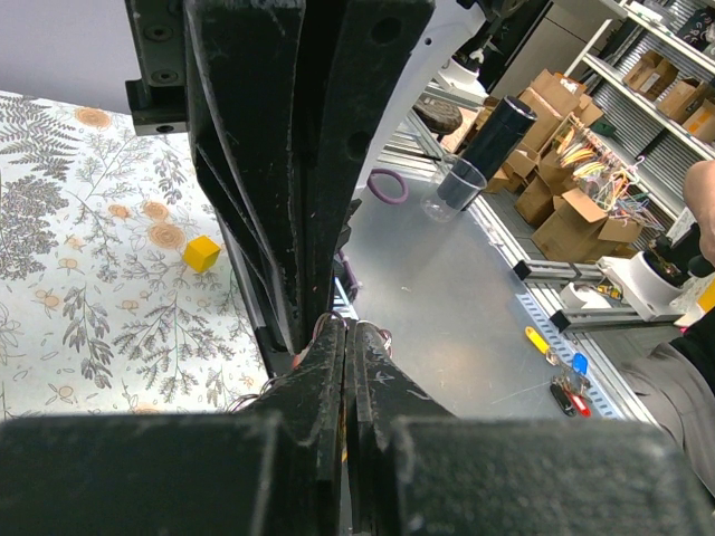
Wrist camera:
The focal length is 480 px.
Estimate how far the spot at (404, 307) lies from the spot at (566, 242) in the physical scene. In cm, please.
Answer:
Looks like 255.4 cm.
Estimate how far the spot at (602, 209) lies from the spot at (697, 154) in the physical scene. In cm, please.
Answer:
Looks like 124.2 cm.
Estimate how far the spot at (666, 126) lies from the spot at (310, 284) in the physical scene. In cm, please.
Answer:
Looks like 410.0 cm.
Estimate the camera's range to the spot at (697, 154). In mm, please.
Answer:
3407 mm, roughly.
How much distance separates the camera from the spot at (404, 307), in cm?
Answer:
62.6 cm or so.
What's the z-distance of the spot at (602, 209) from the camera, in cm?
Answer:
281.9 cm, roughly.
